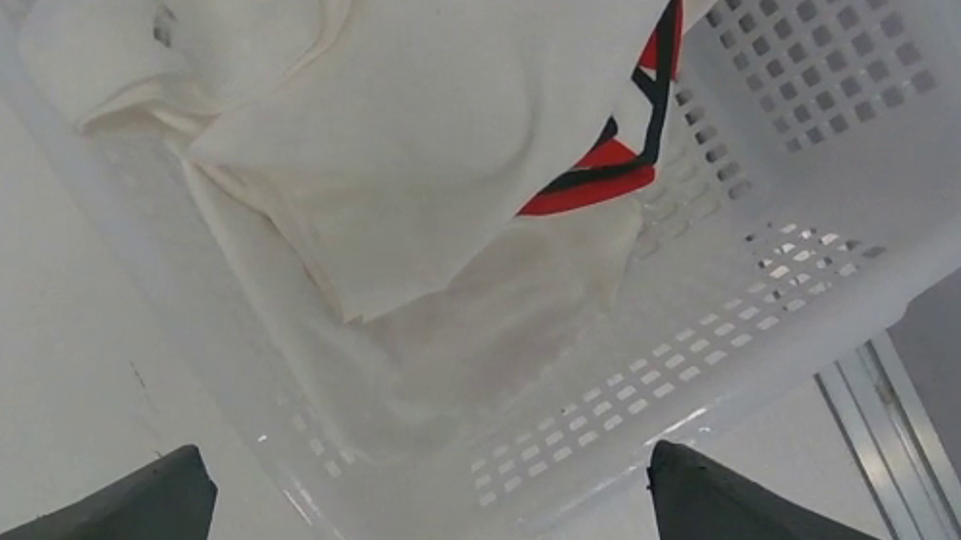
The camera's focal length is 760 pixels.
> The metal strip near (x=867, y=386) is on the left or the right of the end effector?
right
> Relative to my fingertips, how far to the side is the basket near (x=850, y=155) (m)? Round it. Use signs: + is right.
+0.16
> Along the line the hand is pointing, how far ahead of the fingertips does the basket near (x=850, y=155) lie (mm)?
166
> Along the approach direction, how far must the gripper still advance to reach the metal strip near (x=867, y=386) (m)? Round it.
0.13
